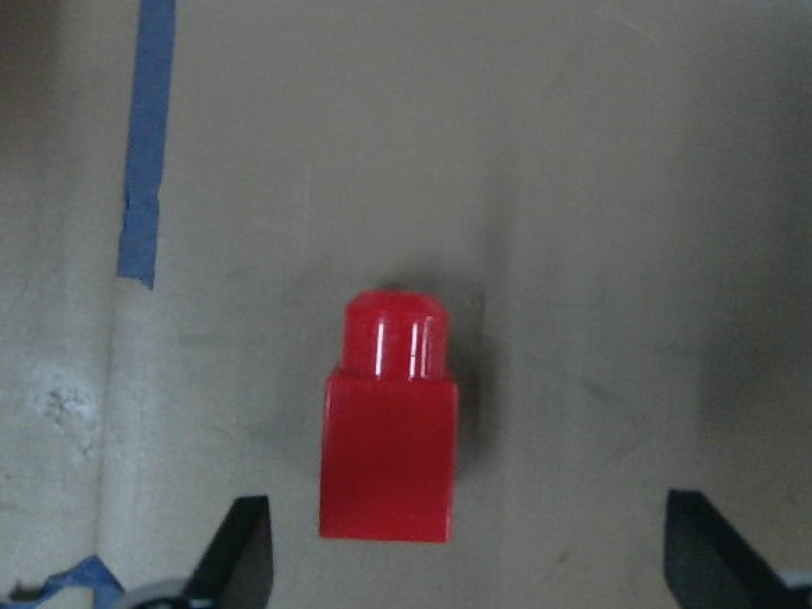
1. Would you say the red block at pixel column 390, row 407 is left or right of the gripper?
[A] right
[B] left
B
